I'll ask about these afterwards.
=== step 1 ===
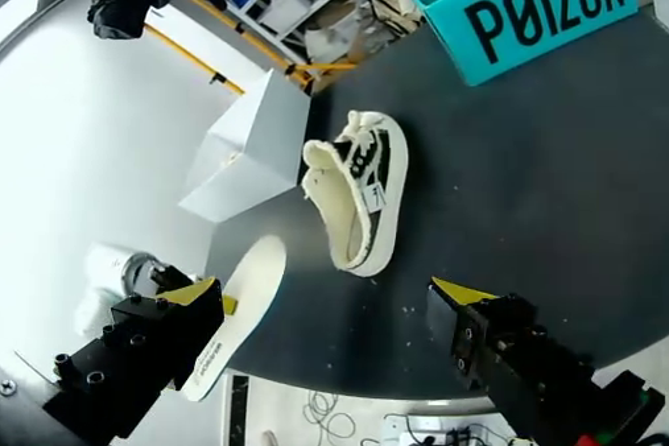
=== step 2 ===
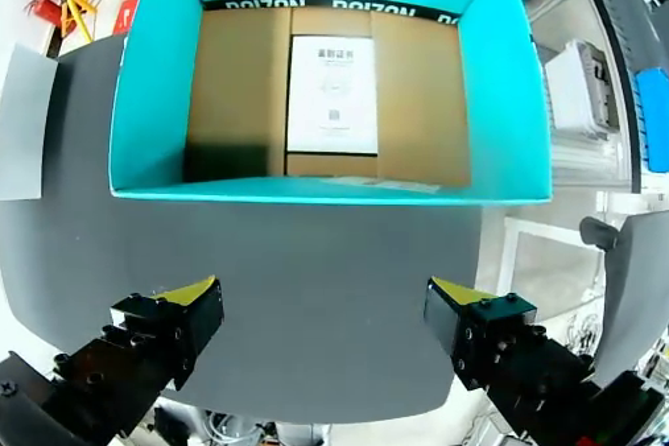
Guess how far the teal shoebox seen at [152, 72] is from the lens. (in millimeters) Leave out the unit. 240
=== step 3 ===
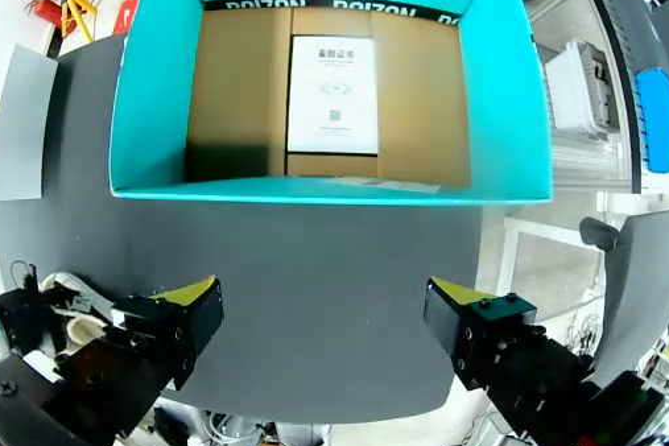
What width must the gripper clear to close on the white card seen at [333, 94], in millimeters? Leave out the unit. 113
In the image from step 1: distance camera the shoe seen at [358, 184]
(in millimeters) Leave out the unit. 339
